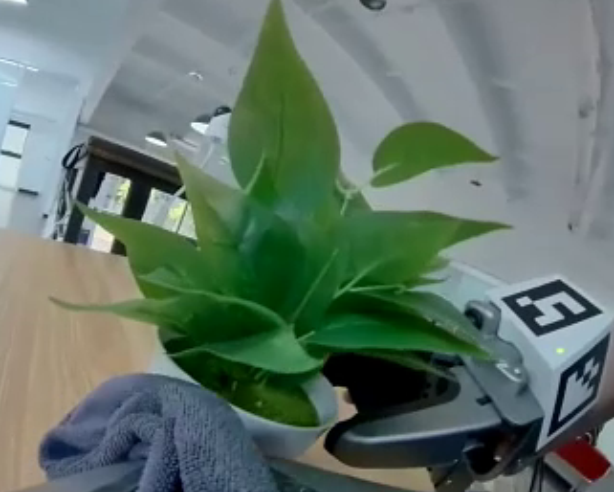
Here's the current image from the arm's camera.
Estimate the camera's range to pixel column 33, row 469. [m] Approximately 0.076 m.
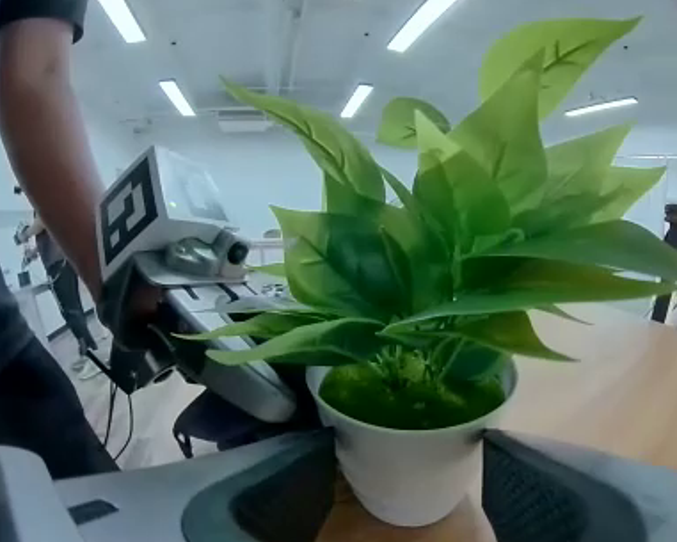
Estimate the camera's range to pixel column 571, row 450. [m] Approximately 0.045 m.
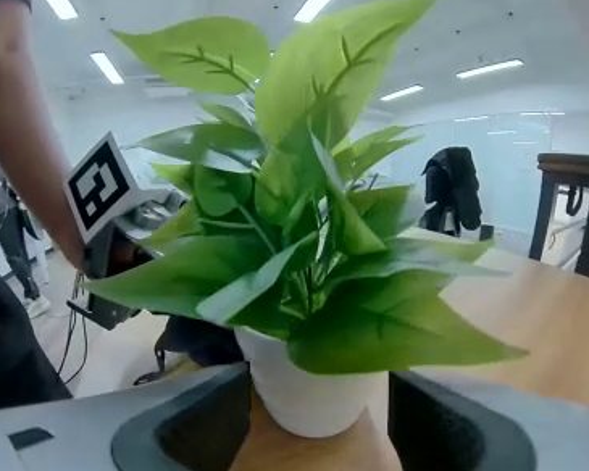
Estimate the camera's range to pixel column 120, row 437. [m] Approximately 0.044 m.
